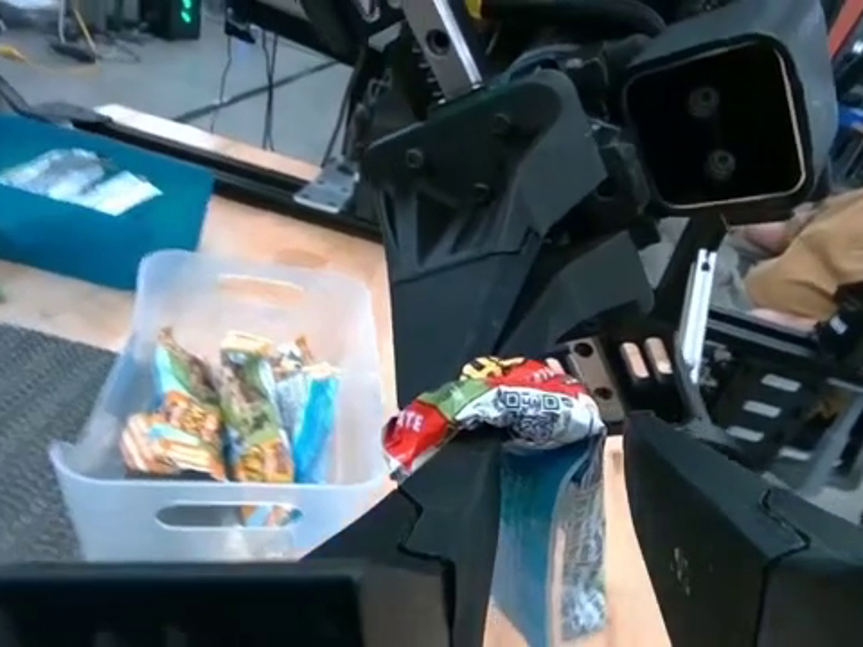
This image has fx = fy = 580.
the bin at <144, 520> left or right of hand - Left.
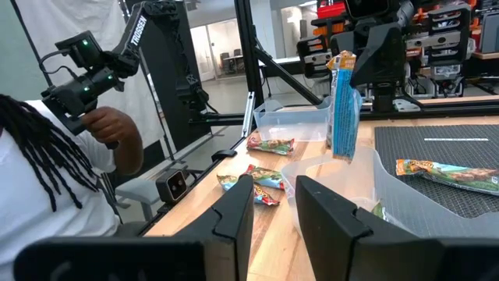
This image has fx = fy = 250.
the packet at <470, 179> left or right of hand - Right.
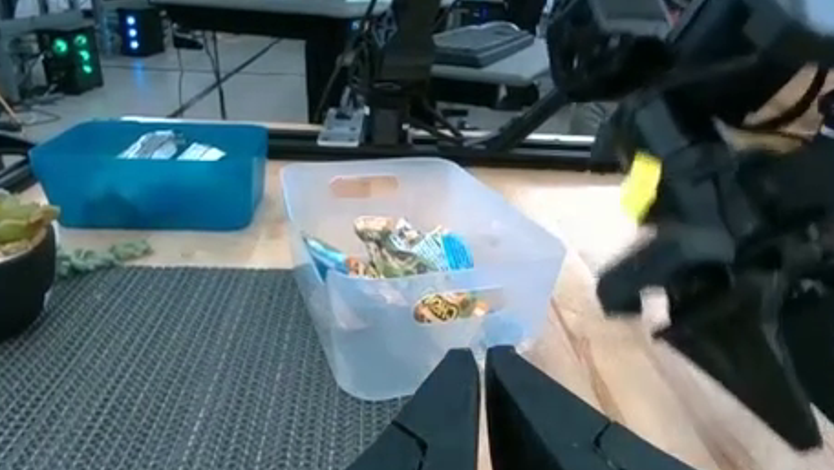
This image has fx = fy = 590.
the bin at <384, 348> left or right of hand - Left.
